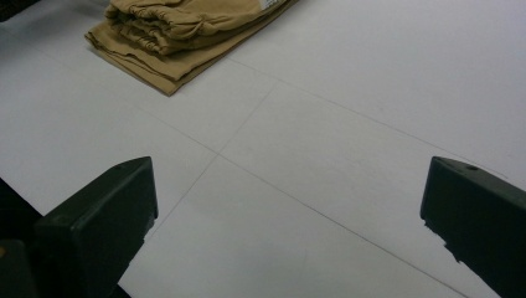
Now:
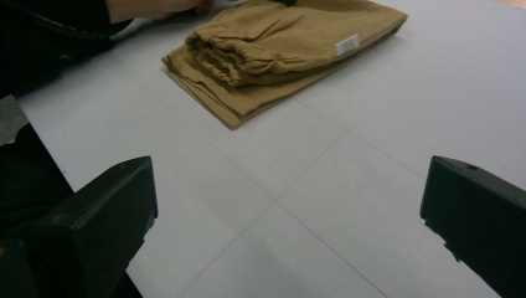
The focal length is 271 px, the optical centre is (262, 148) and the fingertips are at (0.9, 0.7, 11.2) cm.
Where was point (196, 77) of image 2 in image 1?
[125, 50]
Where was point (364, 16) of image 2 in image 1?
out of view
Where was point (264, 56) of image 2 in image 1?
[190, 19]
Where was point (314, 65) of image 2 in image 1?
[241, 22]
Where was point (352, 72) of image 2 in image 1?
[281, 25]
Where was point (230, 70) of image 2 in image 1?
[157, 38]
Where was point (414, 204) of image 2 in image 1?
[351, 135]
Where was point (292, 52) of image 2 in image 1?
[218, 12]
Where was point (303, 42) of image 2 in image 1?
[229, 1]
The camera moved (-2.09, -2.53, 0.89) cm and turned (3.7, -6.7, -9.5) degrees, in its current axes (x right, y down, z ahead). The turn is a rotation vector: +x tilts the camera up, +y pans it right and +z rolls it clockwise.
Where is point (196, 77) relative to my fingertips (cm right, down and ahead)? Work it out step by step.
Match in image 1: (125, 50)
Lens distortion: small
Corrected for the turn = (125, 50) rotated by (-3.7, 6.7, 9.5) degrees = (180, 56)
Parallax in y = 56 - 77 = -21 px
Pixels from centre = 56 - 148 = -92 px
Depth = (focal length * move down - pixels from centre * move ahead) / parallax = (271 * (-2.53) - (-92) * 0.89) / (-21) = (-685.63 - (-81.88)) / (-21) = -603.75 / (-21) = 28.8 cm
Right of the camera = (x - centre x) * depth / focal length = (196 - 262) * 28.8 / 271 = -7.0 cm
Down from the camera = (y - centre y) * depth / focal length = (77 - 148) * 28.8 / 271 = -7.5 cm
From the fingertips = (right, down, depth) - fingertips = (-7.0, -7.5, 28.8) - (0.9, 0.7, 11.2) = (-7.9, -8.2, 17.6) cm
Between the fingers? no
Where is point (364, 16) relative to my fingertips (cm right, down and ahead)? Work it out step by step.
Match in image 1: out of view, so can't triangulate
Estimated depth: about 30.2 cm
Right of the camera: about 11.4 cm
Down from the camera: about -14.9 cm
From the fingertips = (right, down, depth) - fingertips = (11.4, -14.9, 30.2) - (0.9, 0.7, 11.2) = (10.5, -15.6, 19.0) cm
Between the fingers? no
